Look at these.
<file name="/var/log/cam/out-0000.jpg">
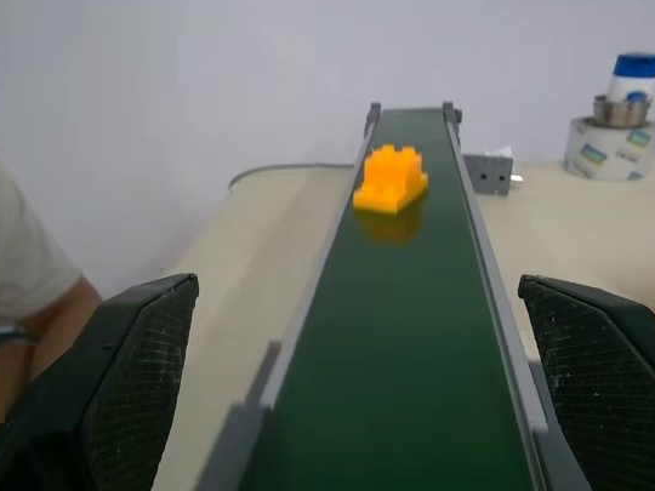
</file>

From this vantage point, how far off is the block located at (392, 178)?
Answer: about 31.5 cm
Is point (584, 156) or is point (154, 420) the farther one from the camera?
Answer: point (584, 156)
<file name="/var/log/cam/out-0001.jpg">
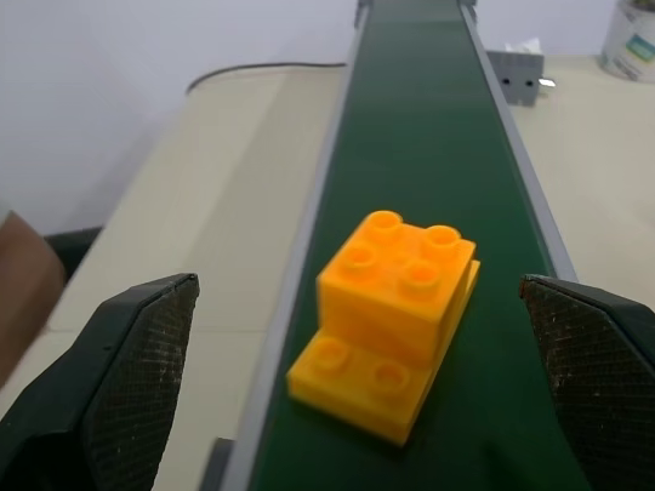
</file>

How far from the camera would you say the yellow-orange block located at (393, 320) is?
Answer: about 11.0 cm
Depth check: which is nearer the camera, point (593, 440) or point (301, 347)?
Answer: point (593, 440)
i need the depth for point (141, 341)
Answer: about 7.2 cm
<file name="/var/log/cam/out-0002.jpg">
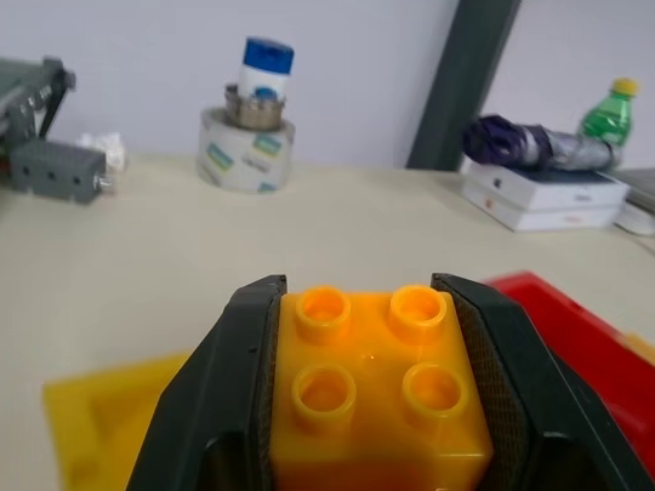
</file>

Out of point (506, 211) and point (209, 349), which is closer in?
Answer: point (209, 349)
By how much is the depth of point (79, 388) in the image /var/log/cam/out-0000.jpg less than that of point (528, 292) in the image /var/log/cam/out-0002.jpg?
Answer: 19.9 cm
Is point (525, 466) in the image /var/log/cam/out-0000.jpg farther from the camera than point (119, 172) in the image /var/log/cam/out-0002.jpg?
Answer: no
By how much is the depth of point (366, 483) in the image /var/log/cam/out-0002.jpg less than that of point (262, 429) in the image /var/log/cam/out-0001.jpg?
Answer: 4.5 cm
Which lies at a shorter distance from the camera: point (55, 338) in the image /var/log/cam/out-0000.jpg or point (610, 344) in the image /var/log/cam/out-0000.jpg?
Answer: point (610, 344) in the image /var/log/cam/out-0000.jpg
